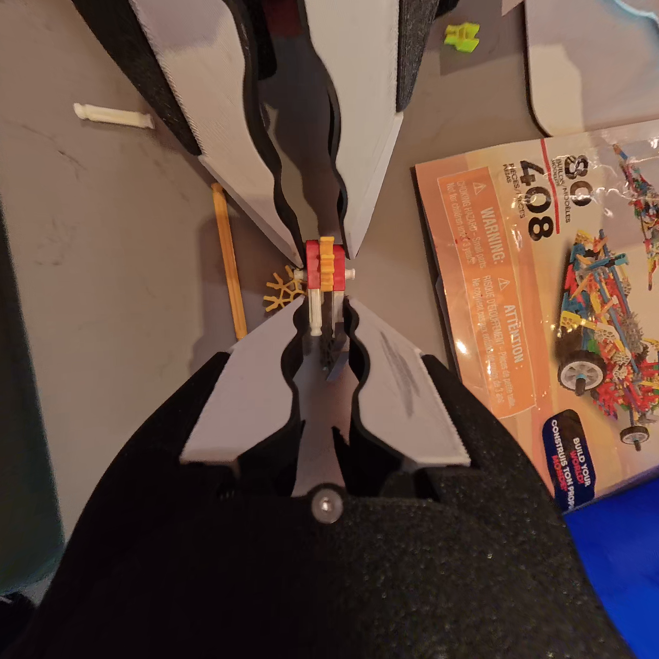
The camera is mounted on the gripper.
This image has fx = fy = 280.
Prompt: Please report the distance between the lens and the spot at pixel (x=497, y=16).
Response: 16.7cm

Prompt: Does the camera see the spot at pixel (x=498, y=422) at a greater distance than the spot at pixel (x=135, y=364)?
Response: no

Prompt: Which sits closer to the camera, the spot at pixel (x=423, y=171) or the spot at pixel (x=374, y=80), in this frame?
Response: the spot at pixel (x=374, y=80)

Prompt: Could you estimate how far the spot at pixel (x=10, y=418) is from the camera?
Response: 13.3cm

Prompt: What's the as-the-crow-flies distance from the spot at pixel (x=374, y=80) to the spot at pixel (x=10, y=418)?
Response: 21.0cm

